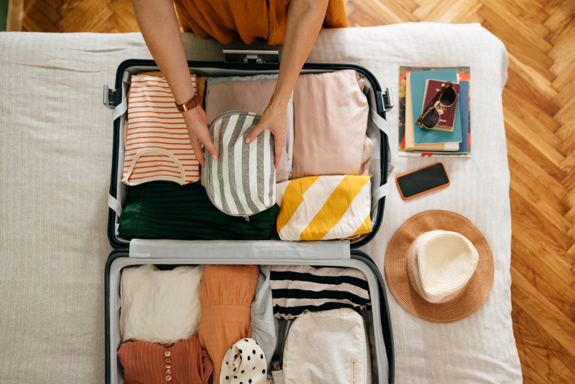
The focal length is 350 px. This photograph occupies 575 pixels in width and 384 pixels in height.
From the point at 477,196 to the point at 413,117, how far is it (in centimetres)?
34

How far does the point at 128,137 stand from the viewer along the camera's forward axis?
1.08m

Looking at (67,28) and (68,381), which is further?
(67,28)

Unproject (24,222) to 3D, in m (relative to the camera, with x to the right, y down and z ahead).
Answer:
(-0.89, 0.10, 1.18)

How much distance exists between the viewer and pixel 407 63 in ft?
4.02

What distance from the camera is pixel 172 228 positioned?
1072mm

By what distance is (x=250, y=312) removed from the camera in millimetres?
1112

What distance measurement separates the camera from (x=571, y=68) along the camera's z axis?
149 centimetres

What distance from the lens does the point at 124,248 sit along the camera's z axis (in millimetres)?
1068

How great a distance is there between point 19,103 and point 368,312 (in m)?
1.38

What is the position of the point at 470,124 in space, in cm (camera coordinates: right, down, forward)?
(63, -23, 120)

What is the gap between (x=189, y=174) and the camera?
1.07 m

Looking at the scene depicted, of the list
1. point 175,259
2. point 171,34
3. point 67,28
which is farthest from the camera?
point 67,28

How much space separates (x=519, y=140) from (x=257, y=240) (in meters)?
1.22

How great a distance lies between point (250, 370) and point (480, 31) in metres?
1.37

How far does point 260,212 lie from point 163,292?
1.30ft

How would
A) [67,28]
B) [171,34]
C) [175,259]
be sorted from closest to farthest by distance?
[171,34] < [175,259] < [67,28]

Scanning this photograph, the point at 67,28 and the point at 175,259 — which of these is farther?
the point at 67,28

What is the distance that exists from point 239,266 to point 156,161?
1.36 ft

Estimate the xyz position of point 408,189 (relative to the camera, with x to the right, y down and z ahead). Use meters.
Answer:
(0.41, -0.01, 1.18)

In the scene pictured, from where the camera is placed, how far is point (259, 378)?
1.04 metres

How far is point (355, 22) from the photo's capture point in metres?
1.55

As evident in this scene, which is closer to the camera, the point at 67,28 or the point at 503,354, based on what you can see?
the point at 503,354
